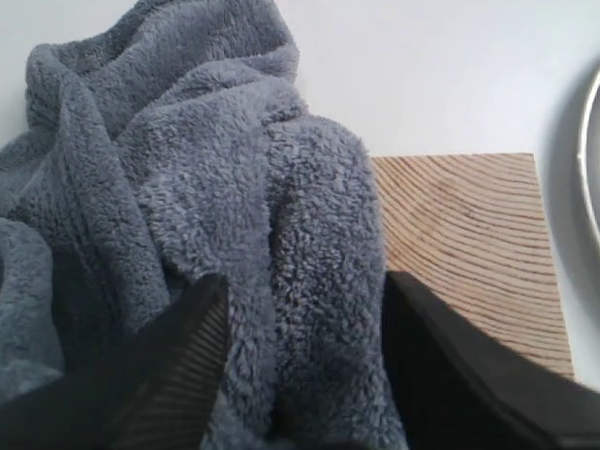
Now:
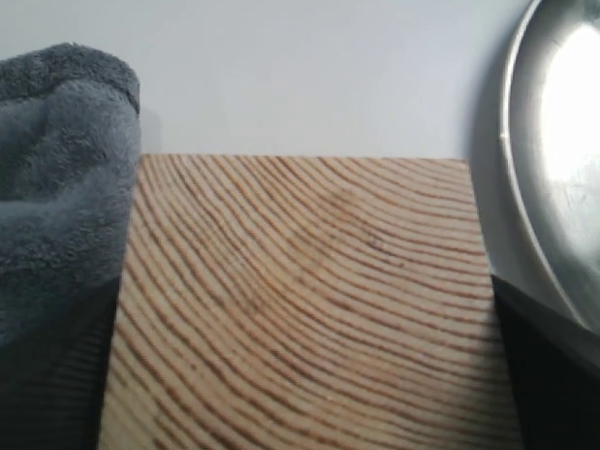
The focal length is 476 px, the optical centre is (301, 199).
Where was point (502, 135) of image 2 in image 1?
[579, 155]
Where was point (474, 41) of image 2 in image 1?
[559, 77]
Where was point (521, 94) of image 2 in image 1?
[598, 125]
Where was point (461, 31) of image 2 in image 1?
[549, 68]
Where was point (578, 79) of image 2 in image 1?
out of view
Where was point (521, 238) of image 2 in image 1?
[588, 242]
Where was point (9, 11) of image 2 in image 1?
hidden
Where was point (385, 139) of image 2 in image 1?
[478, 153]
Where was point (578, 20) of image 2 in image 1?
out of view
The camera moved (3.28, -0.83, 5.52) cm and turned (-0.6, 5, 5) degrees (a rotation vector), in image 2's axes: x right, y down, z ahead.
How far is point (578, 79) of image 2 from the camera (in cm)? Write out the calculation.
In image 1: out of view, so can't triangulate
Depth ≈ 21.9 cm
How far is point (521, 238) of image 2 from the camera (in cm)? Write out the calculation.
In image 1: (588, 242)
Lens distortion: small
Without the rotation = (588, 242) rotated by (0.6, -5, -5) degrees = (536, 213)
Parallax in y = 213 - 238 = -25 px
Pixels from centre = 213 - 199 = 14 px
Depth = (focal length × move down - pixels from centre × move ahead) / parallax = (476 × (-0.83) - 14 × 5.52) / (-25) = (-395.08 - 77.28) / (-25) = -472.36 / (-25) = 18.9 cm
